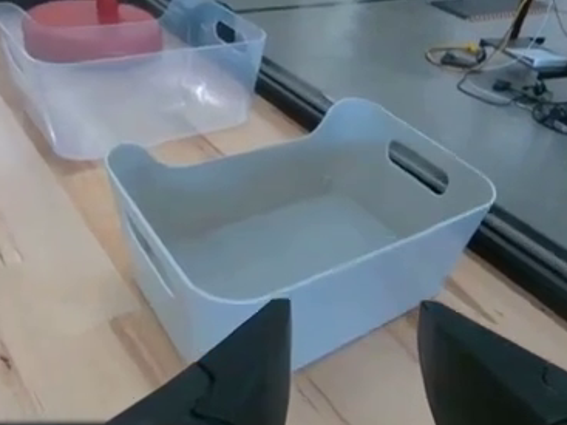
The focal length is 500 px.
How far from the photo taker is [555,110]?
2947mm

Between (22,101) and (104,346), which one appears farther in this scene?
(22,101)

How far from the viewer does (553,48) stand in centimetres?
355.3

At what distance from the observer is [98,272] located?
0.31 m

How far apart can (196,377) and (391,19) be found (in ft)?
14.68

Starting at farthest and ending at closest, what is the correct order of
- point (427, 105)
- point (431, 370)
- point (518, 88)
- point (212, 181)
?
point (518, 88), point (427, 105), point (212, 181), point (431, 370)

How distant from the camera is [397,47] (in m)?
3.62

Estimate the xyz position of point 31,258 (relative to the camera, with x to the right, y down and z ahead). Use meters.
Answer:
(-0.156, 0.029, 0.315)

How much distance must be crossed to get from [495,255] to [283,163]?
0.547 ft

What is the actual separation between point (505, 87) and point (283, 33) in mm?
1556

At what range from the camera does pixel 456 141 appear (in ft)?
8.43

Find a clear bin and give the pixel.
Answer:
[122, 85]

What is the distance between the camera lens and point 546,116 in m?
2.93

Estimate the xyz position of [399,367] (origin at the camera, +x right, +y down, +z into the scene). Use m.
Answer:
(0.066, 0.088, 0.278)

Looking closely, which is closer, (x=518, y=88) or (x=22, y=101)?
(x=22, y=101)

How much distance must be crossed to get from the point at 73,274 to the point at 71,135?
5.28 inches

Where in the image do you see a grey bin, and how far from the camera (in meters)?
[308, 248], 0.352 meters

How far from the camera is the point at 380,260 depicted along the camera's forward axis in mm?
240

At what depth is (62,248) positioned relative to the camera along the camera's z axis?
0.33m
